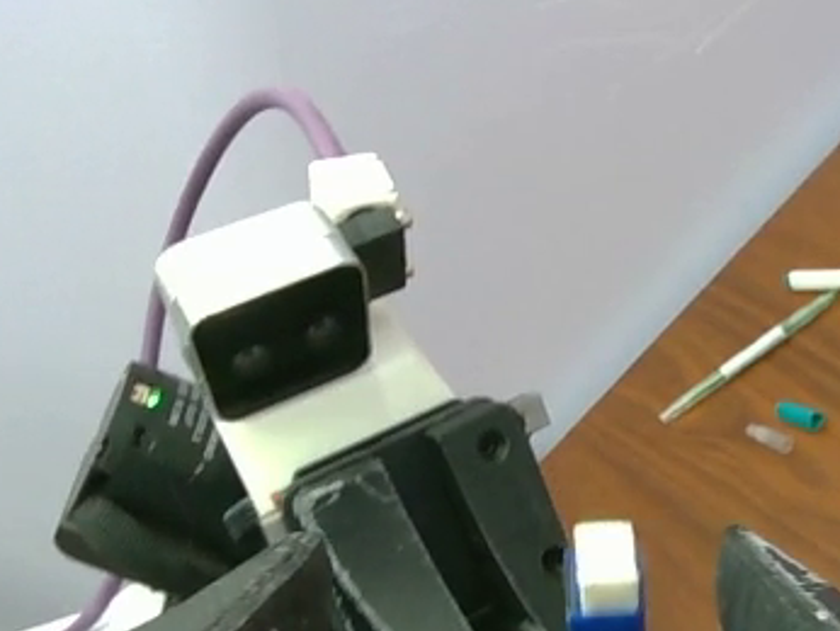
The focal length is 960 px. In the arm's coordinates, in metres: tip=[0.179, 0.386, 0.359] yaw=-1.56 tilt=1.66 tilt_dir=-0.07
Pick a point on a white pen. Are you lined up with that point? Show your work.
White pen: pixel (608, 622)
Where the gripper would land if it went straight down: below the picture
Offset right in the picture ≈ 0.005 m
Offset up in the picture ≈ -0.007 m (measured parallel to the ground, though from here the point appears above the landing spot)
Picture right, in the arm's axes = (cos(yaw), sin(yaw)) = (cos(-1.56), sin(-1.56)) = (0.011, -1.000)
Picture up, in the arm's axes = (-sin(yaw), cos(yaw)) = (1.000, 0.011)
Move = offset right × picture right + offset up × picture up = 0.005 × (0.011, -1.000) + (-0.007) × (1.000, 0.011) = (-0.007, -0.005) m
Goal = tip + move = (0.179, 0.386) + (-0.007, -0.005) = (0.172, 0.381) m
Length of the move = √((-0.007)² + (-0.005)²) = 0.009 m
Lined up (within 0.02 m)? 0.009 < 0.02, so yes
